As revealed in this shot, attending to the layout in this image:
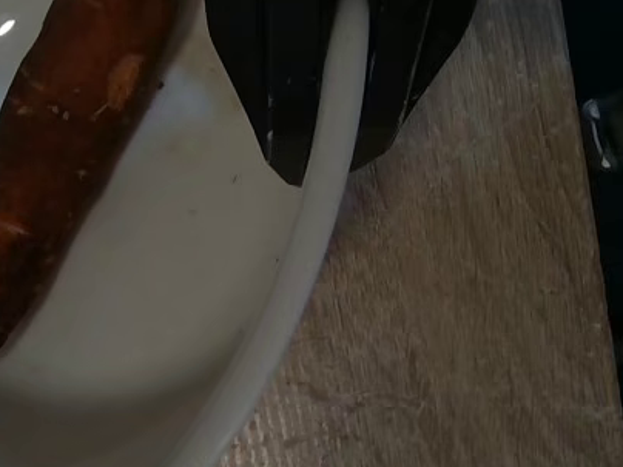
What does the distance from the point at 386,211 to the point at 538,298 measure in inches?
1.75

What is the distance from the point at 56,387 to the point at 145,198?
0.048m

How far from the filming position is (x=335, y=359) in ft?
0.530

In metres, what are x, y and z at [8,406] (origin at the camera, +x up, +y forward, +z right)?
(-0.038, 0.127, -0.066)

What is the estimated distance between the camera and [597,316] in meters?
0.163

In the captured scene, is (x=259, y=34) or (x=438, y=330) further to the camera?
(x=438, y=330)

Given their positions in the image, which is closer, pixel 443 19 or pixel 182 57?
pixel 443 19

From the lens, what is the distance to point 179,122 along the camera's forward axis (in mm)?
137

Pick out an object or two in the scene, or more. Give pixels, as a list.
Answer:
- long brown root [23, 218]

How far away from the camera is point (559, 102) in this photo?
164mm

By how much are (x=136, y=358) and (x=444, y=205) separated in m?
0.087

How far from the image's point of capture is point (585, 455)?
0.161m

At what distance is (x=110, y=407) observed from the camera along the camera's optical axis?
0.121m

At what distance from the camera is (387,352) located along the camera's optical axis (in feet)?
0.532

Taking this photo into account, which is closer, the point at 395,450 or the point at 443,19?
the point at 443,19

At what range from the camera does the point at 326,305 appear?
6.37 inches

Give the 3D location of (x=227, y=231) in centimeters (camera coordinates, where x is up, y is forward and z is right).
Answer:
(0.0, 12.0, -1.7)
